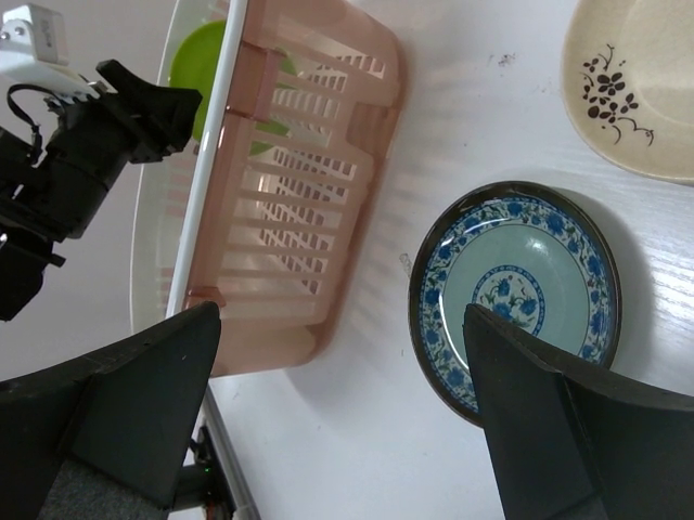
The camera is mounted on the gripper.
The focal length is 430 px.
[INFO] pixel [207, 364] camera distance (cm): 13.7
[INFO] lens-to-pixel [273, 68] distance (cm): 27.0
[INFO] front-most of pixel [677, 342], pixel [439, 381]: pixel [677, 342]
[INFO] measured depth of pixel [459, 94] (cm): 32.4
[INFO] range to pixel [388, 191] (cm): 38.7
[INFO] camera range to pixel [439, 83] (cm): 34.5
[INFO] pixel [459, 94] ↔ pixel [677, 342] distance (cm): 22.1
